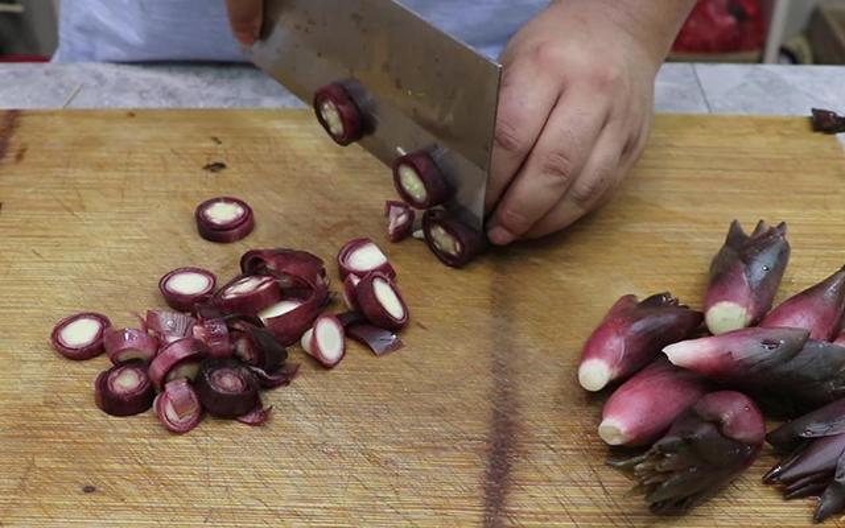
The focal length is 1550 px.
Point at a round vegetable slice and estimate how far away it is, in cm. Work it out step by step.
Location: (248, 295)
Opposite edges: (214, 301), (280, 288)
Size in the image = √((280 − 214)² + (301 − 288)²) = 67 px
Real size ≈ 3.2 cm
Depth = focal length × real size ÷ size in the image = 1550 × 3.2 ÷ 67 = 74.0 cm
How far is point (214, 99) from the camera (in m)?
0.945
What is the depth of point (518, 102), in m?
0.751
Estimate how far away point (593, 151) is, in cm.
76.8
